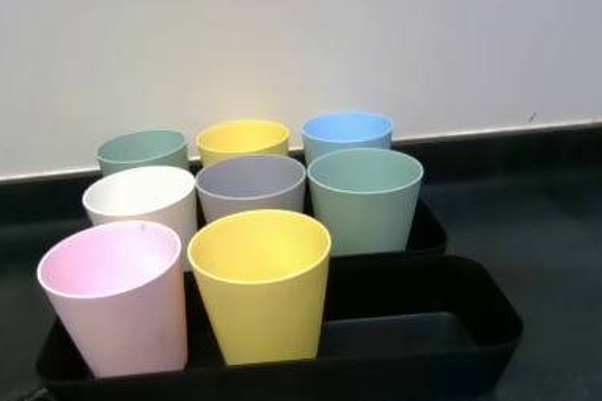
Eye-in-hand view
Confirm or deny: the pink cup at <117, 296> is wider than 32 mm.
Yes
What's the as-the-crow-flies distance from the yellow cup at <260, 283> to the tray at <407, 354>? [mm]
84 mm
